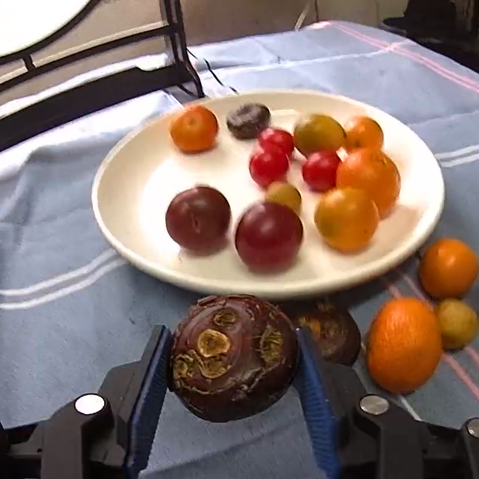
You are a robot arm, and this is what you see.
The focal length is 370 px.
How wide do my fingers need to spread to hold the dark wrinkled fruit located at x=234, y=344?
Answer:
3.8 cm
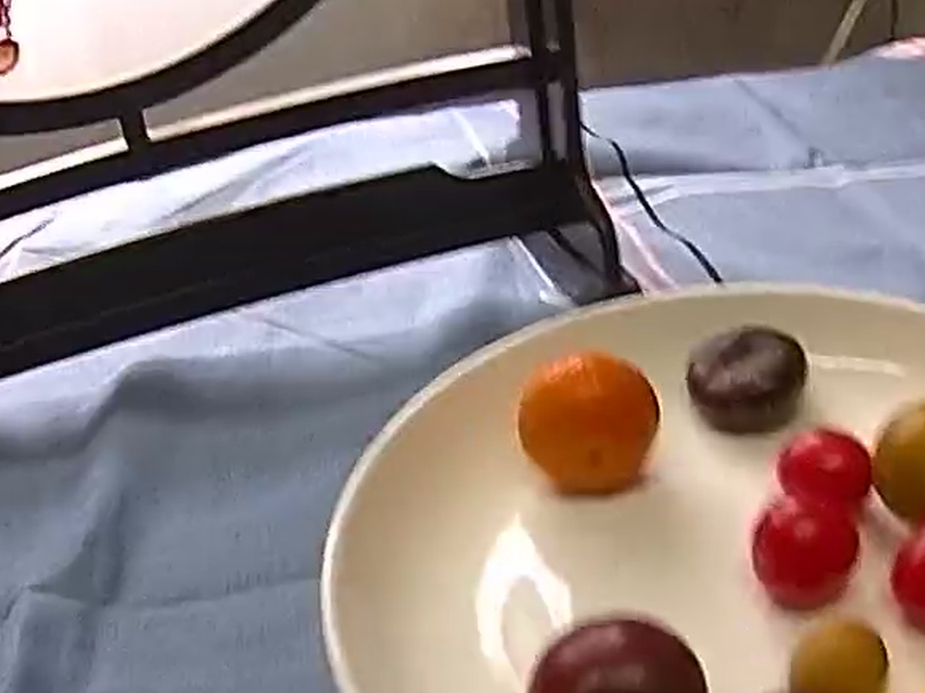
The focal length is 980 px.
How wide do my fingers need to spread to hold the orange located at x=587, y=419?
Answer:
4.5 cm
